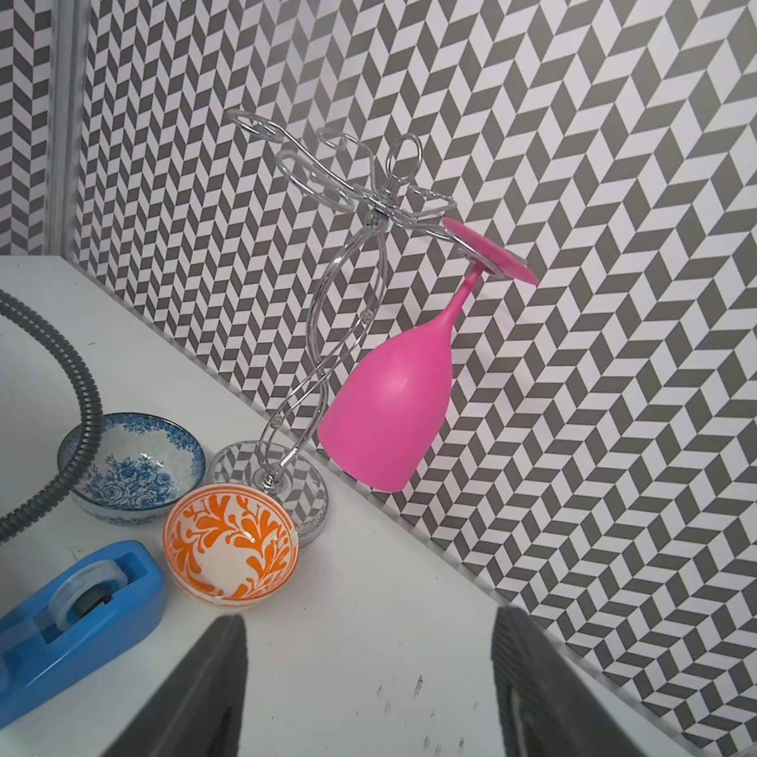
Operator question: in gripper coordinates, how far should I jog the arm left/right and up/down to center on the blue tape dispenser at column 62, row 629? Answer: 19.2 centimetres to the left; 17.2 centimetres down.
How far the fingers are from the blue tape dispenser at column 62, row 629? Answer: 28.6 centimetres.
